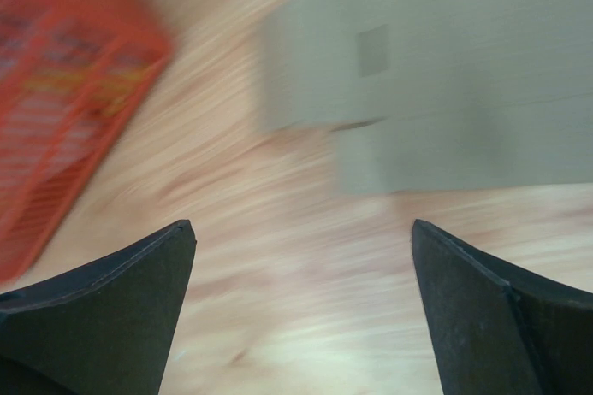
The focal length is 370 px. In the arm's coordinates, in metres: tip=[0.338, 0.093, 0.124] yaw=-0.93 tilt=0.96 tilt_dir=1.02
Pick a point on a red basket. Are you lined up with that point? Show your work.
Red basket: at (56, 50)
Spot straight below the gripper: (373, 211)
Error right in the image ~ -0.192 m
Error up in the image ~ 0.112 m
Image right, in the arm's axes = (cos(yaw), sin(yaw)) = (cos(-0.93), sin(-0.93)) = (0.598, -0.802)
Image up, in the arm's axes = (-sin(yaw), cos(yaw)) = (0.802, 0.598)
Move = error right * image right + error up * image up = -0.192 * (0.598, -0.802) + 0.112 * (0.802, 0.598) = (-0.025, 0.221) m
New position = tip + move = (0.338, 0.093) + (-0.025, 0.221) = (0.313, 0.314) m
Distance to move = sqrt((-0.025)**2 + 0.221**2) = 0.222 m
Lined up (within 0.02 m)? 0.222 >= 0.02, so no
